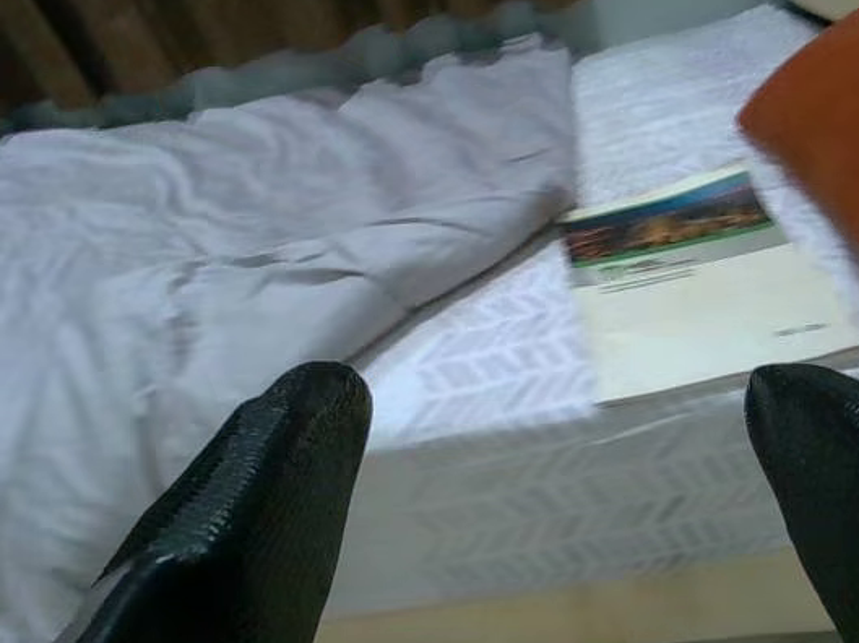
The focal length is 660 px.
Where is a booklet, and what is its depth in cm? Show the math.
Pixel: (694, 289)
Edge pixels: (580, 311), (806, 258)
Size in pixels = √((806 − 580)² + (311 − 258)²) = 232 px
Actual size ≈ 19.5 cm
Depth = focal length × actual size ÷ size in pixels = 660 × 19.5 ÷ 232 = 55.5 cm
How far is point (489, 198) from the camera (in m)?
0.647
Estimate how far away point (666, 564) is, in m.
0.566
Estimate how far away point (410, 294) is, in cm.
57.8
